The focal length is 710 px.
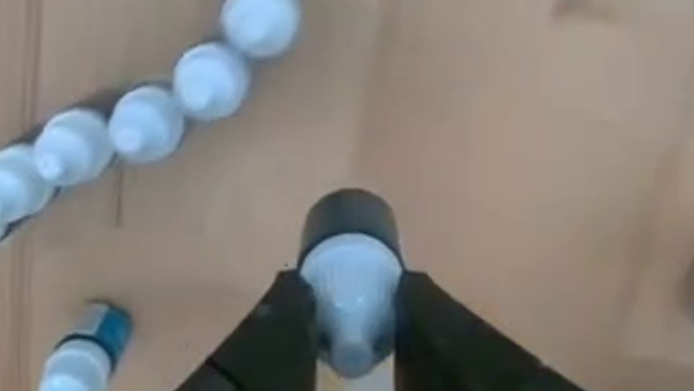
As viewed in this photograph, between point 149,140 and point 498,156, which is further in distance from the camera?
point 498,156

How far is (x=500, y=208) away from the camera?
216 millimetres

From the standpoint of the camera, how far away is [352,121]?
0.675 ft

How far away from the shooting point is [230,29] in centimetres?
16.1

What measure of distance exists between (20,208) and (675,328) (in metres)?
0.198

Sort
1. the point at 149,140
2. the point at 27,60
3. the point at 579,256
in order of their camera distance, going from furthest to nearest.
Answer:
1. the point at 579,256
2. the point at 27,60
3. the point at 149,140

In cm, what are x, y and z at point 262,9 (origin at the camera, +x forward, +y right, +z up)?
(15.7, -1.9, 4.1)

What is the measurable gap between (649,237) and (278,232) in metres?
0.112

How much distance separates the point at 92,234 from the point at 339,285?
133 mm

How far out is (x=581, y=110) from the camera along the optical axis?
20.8 centimetres

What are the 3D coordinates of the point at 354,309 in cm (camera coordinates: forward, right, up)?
(10.2, 0.1, -1.6)

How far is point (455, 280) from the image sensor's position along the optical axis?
22.3 centimetres

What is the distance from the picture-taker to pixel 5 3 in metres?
0.190

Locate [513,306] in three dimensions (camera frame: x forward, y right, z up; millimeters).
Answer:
(227, 52, -35)

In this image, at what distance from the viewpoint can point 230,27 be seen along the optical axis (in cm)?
16.1

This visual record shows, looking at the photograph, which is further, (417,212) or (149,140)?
(417,212)

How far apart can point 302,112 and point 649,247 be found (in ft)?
0.371

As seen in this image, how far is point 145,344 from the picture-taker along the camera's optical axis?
0.225 metres

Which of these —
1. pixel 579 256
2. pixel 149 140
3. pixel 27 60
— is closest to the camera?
pixel 149 140

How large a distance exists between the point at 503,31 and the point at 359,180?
5.7 cm

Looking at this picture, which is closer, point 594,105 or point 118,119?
point 118,119

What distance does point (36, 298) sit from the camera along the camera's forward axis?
0.717 feet

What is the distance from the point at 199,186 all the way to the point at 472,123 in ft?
0.268
